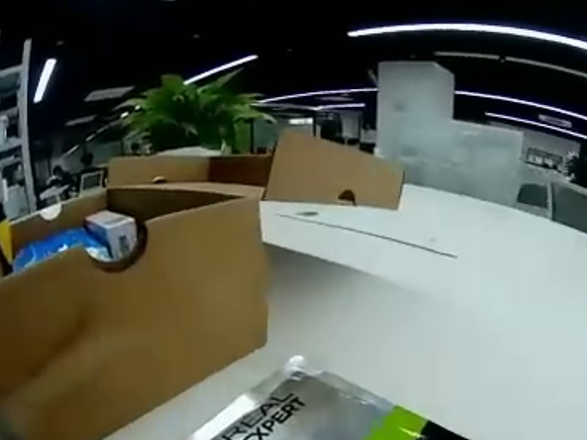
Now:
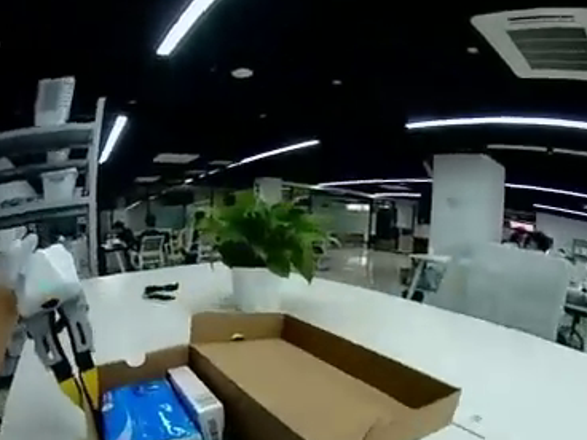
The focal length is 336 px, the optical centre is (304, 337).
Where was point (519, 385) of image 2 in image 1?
[477, 227]
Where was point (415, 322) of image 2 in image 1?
hidden
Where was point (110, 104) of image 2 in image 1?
[37, 47]
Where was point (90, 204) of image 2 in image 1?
[22, 145]
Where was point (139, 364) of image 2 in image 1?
[55, 216]
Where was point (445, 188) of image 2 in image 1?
[391, 94]
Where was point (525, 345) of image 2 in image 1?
[480, 207]
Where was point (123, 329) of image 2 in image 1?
hidden
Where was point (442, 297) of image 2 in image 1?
hidden
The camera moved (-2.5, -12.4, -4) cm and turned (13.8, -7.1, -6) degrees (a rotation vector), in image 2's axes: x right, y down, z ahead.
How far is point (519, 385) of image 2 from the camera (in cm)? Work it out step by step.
Same point in image 1: (477, 227)
Lens distortion: too large to triangulate
Depth: about 53.6 cm
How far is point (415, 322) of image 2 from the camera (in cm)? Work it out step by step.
Same point in image 1: hidden, so can't triangulate
Depth: about 90.9 cm
